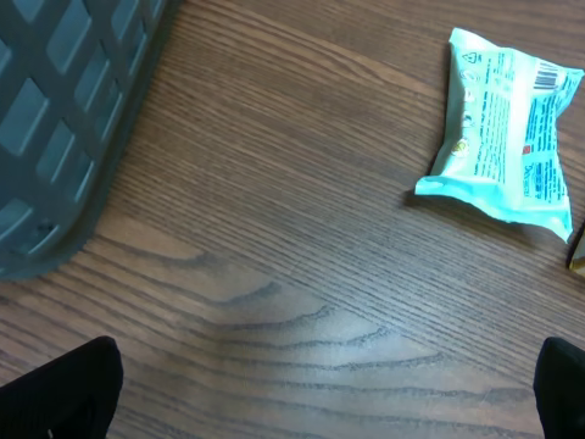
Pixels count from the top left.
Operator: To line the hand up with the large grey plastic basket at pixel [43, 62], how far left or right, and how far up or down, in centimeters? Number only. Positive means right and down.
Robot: -8.6, -6.3
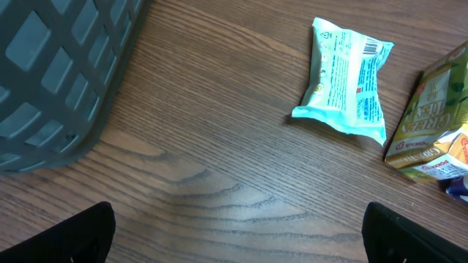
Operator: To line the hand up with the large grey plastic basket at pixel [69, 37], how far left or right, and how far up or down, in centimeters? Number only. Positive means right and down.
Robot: -8.6, -6.3
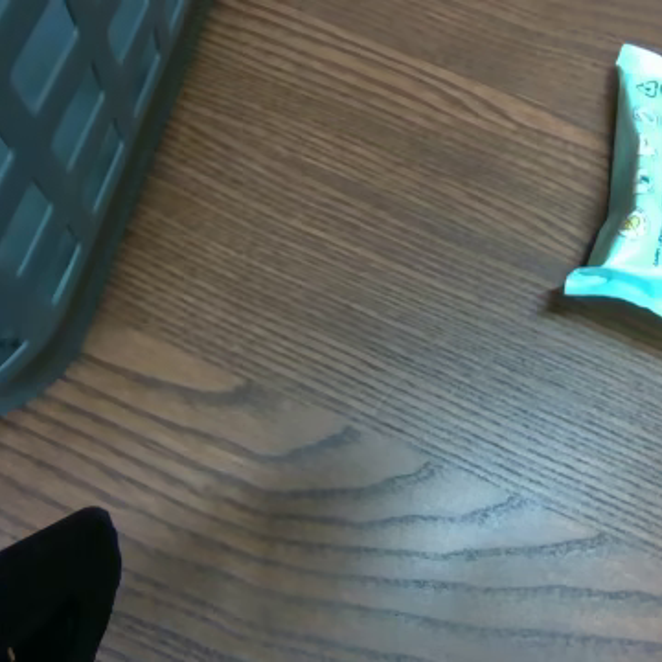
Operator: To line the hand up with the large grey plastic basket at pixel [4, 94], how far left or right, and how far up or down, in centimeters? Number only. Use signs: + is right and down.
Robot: -8.6, -6.3
